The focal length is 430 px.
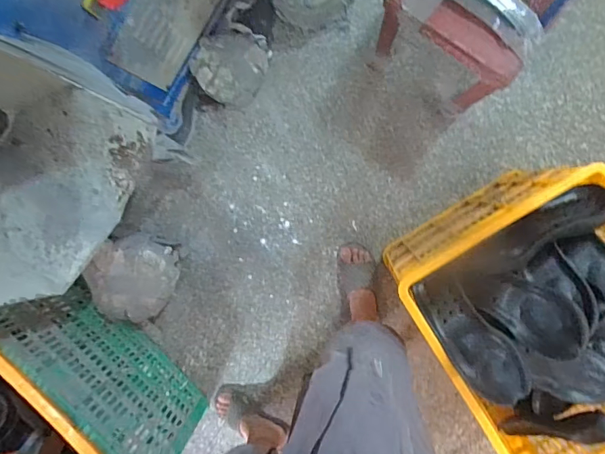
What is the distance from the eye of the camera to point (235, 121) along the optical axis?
1273 millimetres

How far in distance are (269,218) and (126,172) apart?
0.463m

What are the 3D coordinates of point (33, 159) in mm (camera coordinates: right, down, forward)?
(-580, -148, 965)

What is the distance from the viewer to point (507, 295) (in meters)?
0.823

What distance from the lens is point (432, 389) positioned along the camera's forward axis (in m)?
1.280

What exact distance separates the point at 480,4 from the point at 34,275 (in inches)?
39.13

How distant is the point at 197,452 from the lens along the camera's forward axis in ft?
4.527

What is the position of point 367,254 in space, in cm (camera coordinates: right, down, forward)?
(19.5, 7.9, 124.8)

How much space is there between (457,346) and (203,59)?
3.238 ft

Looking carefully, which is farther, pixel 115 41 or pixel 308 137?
pixel 308 137

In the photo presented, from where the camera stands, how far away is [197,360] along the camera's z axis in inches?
53.30

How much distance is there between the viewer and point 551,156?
46.26 inches

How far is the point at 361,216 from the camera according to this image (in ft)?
4.108

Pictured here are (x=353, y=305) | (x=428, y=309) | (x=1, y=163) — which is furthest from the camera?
(x=353, y=305)

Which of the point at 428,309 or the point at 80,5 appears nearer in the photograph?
the point at 80,5

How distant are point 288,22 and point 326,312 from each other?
2.806ft

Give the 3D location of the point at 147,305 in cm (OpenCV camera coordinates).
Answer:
(-41.6, 21.1, 119.2)

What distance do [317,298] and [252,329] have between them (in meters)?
0.222

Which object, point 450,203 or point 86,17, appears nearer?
point 86,17

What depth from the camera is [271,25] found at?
4.021ft

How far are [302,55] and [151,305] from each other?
819 mm

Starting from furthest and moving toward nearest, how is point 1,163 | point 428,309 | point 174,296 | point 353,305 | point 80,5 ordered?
point 174,296 > point 353,305 > point 1,163 > point 428,309 > point 80,5

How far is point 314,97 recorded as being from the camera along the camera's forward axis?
124.1cm
